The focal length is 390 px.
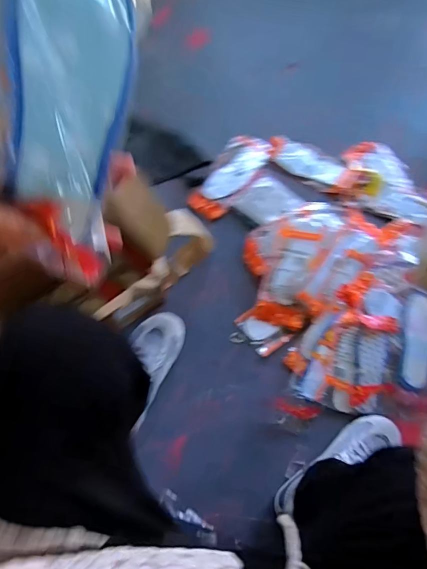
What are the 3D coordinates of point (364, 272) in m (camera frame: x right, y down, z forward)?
(0.291, -0.023, 0.755)

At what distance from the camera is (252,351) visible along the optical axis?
29.89 inches

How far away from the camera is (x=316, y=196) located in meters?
0.85

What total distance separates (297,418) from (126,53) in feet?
2.13

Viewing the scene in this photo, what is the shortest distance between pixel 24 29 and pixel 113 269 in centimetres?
60.7

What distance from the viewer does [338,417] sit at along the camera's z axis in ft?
2.36

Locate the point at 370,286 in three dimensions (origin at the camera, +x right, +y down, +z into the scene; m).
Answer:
(0.299, 0.003, 0.750)

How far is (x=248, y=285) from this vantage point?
799 mm

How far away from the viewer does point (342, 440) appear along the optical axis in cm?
67.7

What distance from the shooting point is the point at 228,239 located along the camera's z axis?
82.7 cm

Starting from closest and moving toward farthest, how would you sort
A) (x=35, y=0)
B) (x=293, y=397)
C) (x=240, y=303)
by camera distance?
(x=35, y=0) → (x=293, y=397) → (x=240, y=303)

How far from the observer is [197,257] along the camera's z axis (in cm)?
82.0

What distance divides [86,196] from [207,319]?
1.837 feet

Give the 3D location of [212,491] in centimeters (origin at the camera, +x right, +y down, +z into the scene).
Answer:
(-0.1, 36.4, 69.0)

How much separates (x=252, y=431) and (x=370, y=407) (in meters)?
0.22

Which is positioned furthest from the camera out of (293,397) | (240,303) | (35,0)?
(240,303)

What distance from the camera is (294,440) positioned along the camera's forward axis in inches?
27.81

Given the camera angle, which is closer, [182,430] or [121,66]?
[121,66]

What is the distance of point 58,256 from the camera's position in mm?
245

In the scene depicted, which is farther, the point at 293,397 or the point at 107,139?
the point at 293,397

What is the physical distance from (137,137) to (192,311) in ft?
1.31

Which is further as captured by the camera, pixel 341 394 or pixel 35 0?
pixel 341 394

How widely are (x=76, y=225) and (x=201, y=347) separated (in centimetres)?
54.5
